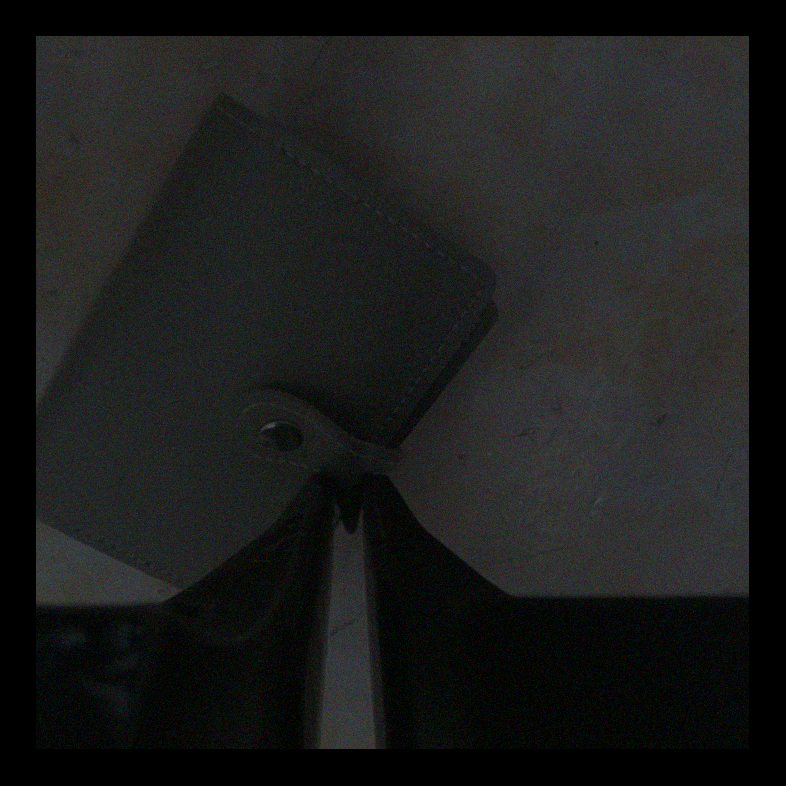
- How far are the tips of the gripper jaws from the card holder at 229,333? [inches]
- 2.0 inches.
